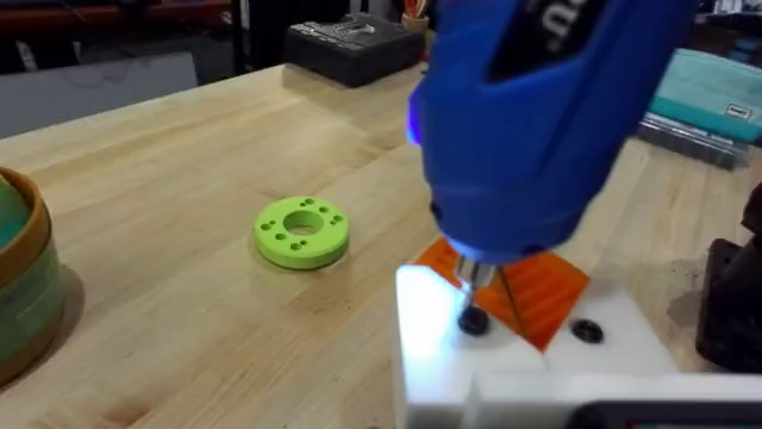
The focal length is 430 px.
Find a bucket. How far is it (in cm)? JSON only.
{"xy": [22, 286], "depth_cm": 25.6}
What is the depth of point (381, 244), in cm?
43.0
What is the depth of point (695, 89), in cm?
67.5
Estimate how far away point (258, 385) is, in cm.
29.9
